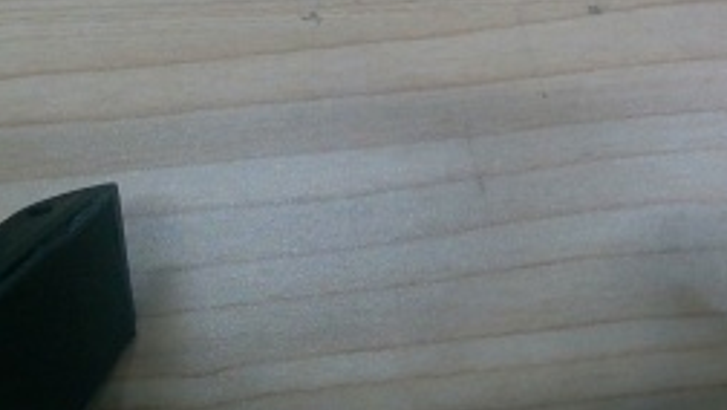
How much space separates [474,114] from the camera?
11.6 cm

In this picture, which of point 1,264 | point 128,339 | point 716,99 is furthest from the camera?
point 716,99

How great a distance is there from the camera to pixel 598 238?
4.19 inches

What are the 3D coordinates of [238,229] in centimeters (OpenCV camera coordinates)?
(-2.1, 0.4, 10.8)

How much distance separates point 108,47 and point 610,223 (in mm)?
100

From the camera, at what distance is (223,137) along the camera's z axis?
115 mm

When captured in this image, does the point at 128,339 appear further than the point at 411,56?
No

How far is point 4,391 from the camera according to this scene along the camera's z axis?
62 millimetres

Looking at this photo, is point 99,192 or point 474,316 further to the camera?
point 474,316

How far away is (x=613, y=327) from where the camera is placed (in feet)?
0.330

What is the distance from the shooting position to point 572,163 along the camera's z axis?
0.112 metres

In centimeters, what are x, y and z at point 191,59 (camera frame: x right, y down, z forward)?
(-3.3, -2.8, 12.2)

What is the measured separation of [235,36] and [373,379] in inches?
2.81

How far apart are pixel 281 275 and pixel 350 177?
2.1 centimetres

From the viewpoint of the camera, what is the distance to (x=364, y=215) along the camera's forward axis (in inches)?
4.29

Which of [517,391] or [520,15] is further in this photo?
[520,15]

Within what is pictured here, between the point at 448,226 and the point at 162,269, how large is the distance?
4.9 centimetres

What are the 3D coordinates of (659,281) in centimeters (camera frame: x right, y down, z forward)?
(4.9, 1.3, 10.3)

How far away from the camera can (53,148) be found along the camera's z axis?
4.52 inches

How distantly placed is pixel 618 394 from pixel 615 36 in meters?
0.069

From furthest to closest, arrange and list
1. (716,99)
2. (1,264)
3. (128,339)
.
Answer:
1. (716,99)
2. (128,339)
3. (1,264)

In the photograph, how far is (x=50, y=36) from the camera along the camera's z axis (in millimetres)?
125
